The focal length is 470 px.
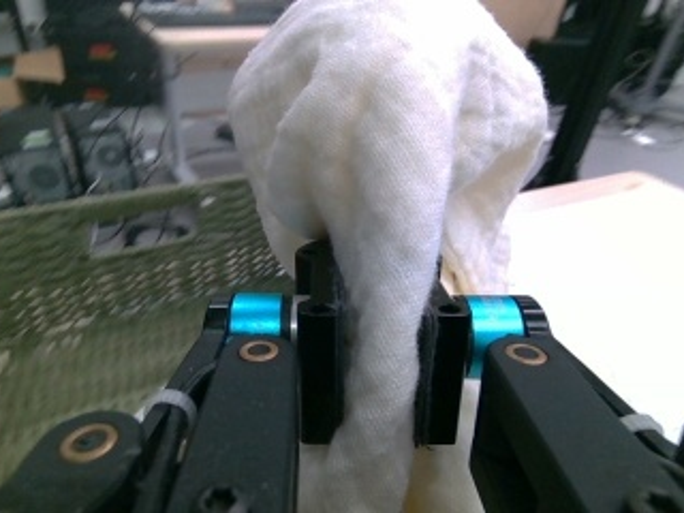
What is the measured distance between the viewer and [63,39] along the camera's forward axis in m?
2.191

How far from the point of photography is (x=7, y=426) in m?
0.297

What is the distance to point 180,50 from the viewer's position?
4.169 ft

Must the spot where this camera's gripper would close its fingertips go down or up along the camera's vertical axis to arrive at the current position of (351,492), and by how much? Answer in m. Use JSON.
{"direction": "down", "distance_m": 0.036}

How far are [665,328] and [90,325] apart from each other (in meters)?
0.529

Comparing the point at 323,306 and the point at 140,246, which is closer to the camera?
the point at 323,306

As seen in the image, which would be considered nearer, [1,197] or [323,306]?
[323,306]

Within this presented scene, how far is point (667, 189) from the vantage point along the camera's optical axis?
28.90 inches

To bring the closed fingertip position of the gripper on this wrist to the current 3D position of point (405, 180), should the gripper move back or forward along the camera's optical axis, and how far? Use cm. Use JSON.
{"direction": "back", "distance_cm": 3.1}

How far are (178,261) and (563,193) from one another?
557mm

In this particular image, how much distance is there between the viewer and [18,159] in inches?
49.76

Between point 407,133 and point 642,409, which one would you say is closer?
point 407,133

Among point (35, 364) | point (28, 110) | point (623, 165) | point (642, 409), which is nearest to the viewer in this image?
point (35, 364)

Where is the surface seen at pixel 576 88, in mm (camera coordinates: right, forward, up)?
(718, 1458, 517)

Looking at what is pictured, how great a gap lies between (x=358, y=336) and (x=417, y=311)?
0.46 inches

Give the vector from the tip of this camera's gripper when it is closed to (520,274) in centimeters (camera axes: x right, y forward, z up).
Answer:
(18.8, 39.5, -1.2)

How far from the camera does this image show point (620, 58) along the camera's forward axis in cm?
137.8

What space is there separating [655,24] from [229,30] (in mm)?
3249

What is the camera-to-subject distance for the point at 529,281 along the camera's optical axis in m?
0.501

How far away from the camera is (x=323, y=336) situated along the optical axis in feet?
0.267

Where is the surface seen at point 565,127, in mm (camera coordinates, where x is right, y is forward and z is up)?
(713, 1518, 415)

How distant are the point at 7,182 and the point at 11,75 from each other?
1.023 m

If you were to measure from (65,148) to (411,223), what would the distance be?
5.370 feet

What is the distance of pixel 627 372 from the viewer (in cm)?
40.8

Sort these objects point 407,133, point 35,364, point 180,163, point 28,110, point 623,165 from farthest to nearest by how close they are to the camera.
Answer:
point 623,165 > point 180,163 > point 28,110 > point 35,364 > point 407,133

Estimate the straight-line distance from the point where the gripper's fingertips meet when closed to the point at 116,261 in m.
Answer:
0.302

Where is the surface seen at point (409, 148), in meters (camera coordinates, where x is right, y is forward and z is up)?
(0.012, 0.083, 0.019)
